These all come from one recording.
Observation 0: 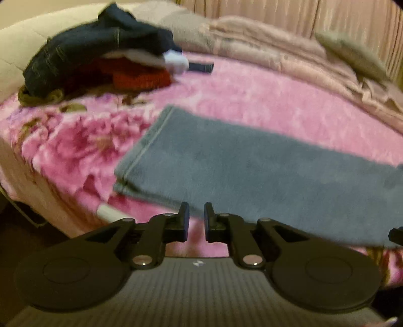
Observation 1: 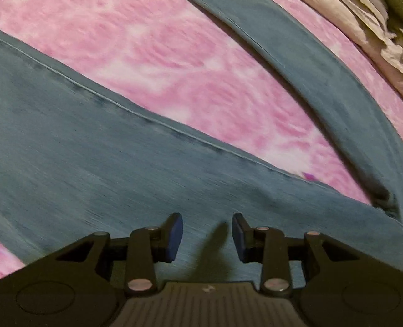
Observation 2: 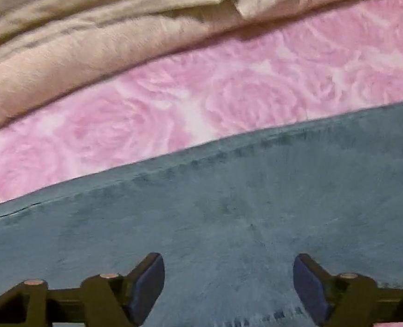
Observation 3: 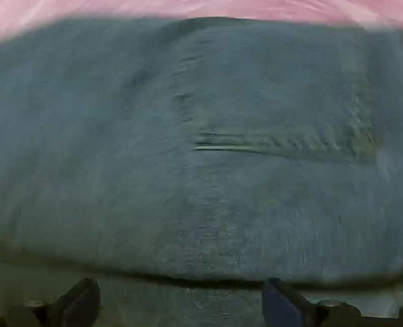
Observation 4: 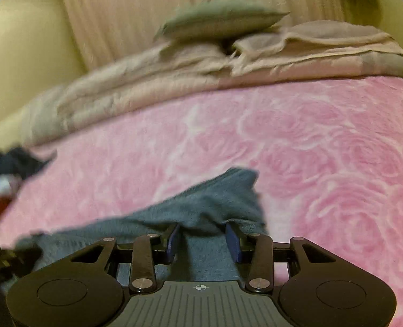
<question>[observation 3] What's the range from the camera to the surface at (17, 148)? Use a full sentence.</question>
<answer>Along the camera's viewing axis, the surface at (17, 148) is 9.2 inches out.</answer>
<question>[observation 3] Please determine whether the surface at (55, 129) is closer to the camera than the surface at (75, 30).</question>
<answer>yes</answer>
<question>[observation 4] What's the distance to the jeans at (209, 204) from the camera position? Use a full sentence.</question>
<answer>The depth at the jeans at (209, 204) is 5.5 inches.</answer>
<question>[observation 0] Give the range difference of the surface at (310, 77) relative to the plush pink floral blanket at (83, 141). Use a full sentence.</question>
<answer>The additional distance from the camera to the surface at (310, 77), beyond the plush pink floral blanket at (83, 141), is 14.2 inches.</answer>
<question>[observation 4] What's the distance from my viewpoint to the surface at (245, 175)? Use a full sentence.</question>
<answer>Along the camera's viewing axis, the surface at (245, 175) is 6.5 inches out.</answer>
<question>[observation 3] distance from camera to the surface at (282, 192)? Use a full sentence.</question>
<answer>From where the picture was taken, the surface at (282, 192) is about 7.6 inches away.</answer>
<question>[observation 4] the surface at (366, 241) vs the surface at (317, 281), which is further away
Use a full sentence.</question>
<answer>Of the surface at (366, 241) and the surface at (317, 281), the more distant from the viewpoint is the surface at (366, 241).</answer>
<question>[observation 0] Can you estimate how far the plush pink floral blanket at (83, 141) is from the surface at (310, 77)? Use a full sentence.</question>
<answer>In the real scene, the surface at (310, 77) and the plush pink floral blanket at (83, 141) are separated by 31.1 inches, point to point.</answer>
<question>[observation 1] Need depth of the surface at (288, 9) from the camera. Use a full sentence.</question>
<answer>The camera sees the surface at (288, 9) at a depth of 15.6 inches.</answer>
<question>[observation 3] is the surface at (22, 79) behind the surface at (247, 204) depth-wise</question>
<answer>yes</answer>
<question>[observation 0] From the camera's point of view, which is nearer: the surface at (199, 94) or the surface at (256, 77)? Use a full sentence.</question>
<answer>Of the surface at (199, 94) and the surface at (256, 77), the one in front from the camera's view is the surface at (199, 94).</answer>
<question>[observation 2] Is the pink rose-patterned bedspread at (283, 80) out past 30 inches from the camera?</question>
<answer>no</answer>
